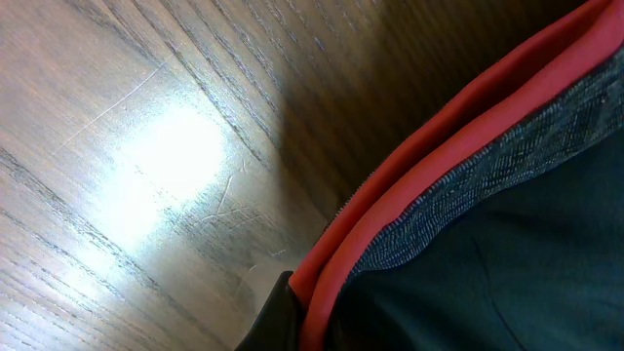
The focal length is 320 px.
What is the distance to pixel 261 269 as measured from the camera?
14.1 cm

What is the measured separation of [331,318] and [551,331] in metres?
0.156

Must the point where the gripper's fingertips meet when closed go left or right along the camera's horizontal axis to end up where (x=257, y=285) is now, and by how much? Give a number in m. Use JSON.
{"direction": "left", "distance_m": 0.025}

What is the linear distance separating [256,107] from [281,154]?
0.020 meters

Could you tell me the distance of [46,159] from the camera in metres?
0.117

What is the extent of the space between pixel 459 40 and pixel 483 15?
0.037 feet

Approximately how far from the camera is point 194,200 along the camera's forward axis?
0.417 ft

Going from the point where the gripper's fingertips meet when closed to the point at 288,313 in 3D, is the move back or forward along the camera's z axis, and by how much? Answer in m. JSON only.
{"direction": "back", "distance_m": 0.028}

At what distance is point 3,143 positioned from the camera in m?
0.113

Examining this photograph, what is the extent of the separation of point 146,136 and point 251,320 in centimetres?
9.6

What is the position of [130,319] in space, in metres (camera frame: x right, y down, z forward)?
(-0.085, 0.066, 0.145)

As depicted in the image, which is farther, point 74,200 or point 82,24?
point 74,200

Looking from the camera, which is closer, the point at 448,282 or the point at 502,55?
the point at 502,55

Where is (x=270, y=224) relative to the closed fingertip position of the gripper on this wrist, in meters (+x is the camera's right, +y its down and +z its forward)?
(-0.017, -0.013, 0.039)

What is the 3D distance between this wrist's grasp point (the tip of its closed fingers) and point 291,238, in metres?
0.043

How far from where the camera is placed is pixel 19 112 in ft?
0.361

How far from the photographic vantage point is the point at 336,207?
0.133m

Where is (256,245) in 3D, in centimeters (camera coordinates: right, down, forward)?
(-2.5, 3.0, 13.7)

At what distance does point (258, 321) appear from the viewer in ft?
0.210

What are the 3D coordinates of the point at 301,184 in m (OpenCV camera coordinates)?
(-0.005, 0.003, 0.129)

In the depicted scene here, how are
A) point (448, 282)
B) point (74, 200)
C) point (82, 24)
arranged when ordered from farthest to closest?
point (448, 282), point (74, 200), point (82, 24)

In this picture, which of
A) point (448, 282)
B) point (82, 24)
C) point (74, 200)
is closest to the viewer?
point (82, 24)

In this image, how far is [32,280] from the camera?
0.134m

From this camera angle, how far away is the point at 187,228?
0.131m

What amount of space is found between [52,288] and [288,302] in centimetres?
12.7

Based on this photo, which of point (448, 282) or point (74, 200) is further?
point (448, 282)
